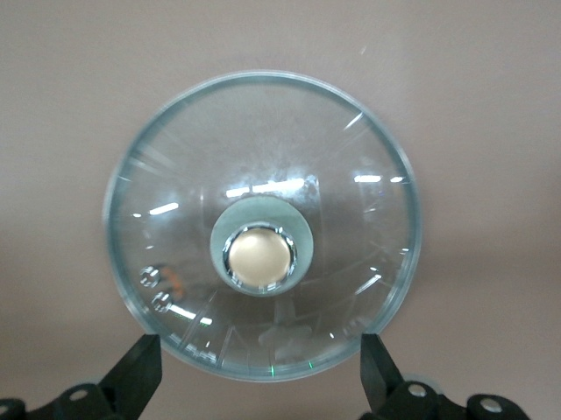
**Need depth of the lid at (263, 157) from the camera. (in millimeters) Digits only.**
253

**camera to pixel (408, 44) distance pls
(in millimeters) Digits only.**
244

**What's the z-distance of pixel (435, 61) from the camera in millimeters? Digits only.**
246

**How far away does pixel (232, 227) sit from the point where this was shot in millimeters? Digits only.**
216

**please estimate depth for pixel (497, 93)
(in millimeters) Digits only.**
250

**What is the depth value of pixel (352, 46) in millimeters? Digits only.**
243

